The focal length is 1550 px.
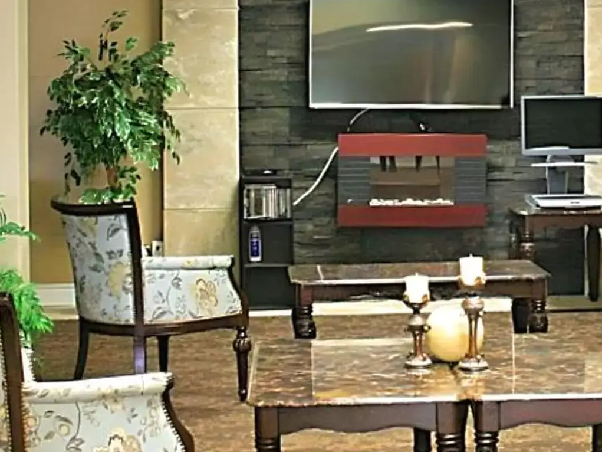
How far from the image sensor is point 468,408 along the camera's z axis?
525 cm

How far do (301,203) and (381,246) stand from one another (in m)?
0.60

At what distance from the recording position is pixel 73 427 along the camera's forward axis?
4587 millimetres

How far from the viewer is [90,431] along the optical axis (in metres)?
4.60

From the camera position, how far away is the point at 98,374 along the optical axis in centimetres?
811

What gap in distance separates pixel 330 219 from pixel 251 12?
1448 millimetres

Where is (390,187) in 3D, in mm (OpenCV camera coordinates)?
(586, -252, 10141)

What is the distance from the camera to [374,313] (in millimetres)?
9902

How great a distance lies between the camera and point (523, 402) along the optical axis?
5.01 m

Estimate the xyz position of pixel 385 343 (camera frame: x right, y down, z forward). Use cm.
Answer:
(33, 45, 596)

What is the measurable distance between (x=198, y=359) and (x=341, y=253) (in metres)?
1.90

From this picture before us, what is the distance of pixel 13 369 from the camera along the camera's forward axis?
4.46 metres

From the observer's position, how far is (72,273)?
9.55m

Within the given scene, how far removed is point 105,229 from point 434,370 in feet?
7.66

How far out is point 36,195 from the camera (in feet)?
34.0

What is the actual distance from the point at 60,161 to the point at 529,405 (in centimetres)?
587

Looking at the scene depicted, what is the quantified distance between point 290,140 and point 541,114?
166 cm

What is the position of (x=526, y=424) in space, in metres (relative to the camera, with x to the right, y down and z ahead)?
(0.81, 0.72, 5.61)
